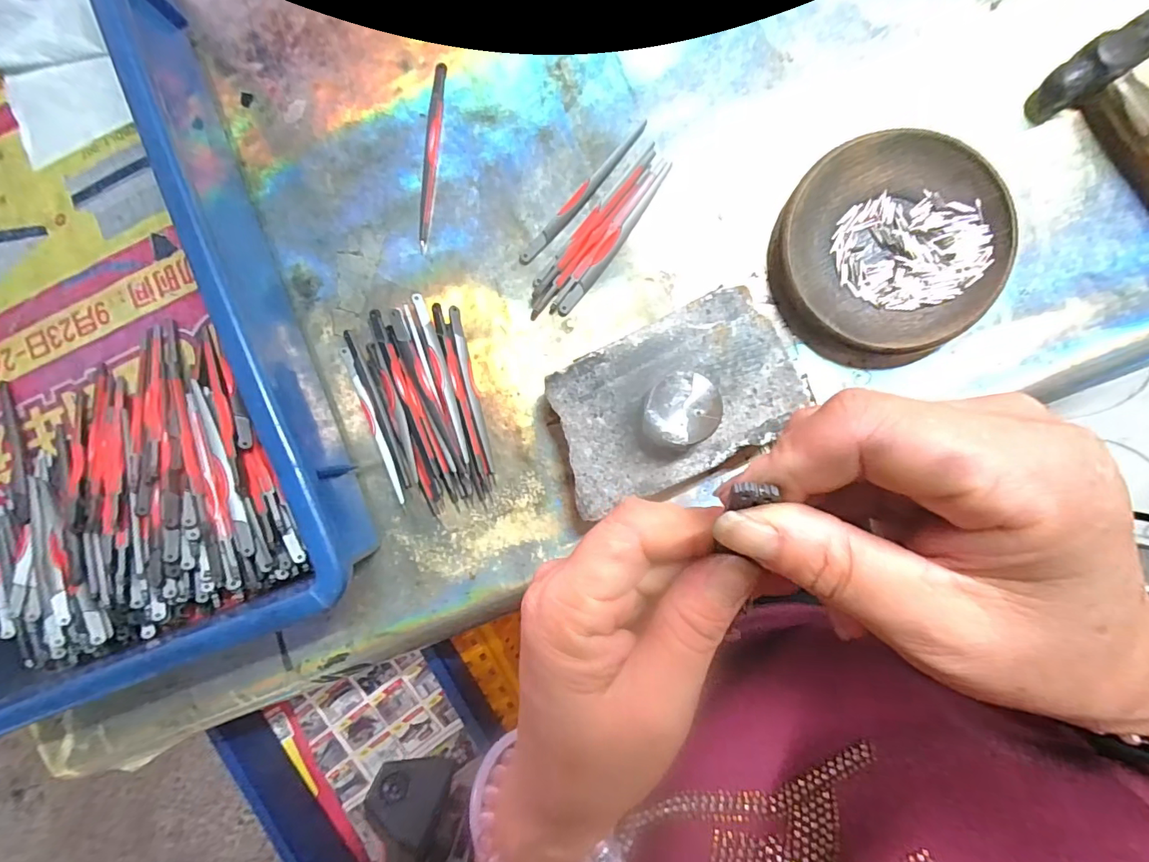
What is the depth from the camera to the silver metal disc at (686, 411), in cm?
23.5
